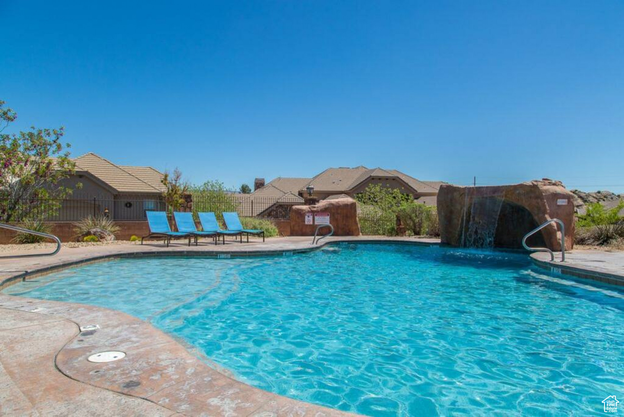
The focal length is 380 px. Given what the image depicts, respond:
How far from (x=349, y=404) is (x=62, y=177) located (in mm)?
16235

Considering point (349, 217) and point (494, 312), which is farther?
point (349, 217)

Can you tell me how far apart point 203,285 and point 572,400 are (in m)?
6.03

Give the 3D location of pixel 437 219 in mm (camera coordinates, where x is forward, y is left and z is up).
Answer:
(16562, -5490, -458)

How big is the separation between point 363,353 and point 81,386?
2745 mm

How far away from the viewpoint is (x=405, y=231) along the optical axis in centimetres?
1756

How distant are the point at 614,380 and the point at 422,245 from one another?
1105 centimetres

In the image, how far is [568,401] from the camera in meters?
3.22

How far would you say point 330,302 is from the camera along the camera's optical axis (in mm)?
6391

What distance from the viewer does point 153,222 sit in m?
12.7

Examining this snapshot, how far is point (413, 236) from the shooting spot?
17.4 metres

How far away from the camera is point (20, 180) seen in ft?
47.0

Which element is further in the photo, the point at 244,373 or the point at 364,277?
the point at 364,277

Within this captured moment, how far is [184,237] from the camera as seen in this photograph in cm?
1456

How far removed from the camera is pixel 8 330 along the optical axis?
11.9ft

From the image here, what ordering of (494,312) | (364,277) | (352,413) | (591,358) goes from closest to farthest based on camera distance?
(352,413), (591,358), (494,312), (364,277)

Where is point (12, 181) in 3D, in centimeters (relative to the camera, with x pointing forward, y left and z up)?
(1505, 1184, 107)

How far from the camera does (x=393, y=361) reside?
4062 millimetres

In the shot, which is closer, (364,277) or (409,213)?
(364,277)

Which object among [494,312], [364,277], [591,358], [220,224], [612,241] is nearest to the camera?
[591,358]

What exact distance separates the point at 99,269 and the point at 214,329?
5.40 metres

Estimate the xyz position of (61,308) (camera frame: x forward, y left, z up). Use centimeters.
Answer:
(453, 299, -118)

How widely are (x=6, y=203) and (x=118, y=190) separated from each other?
868 centimetres
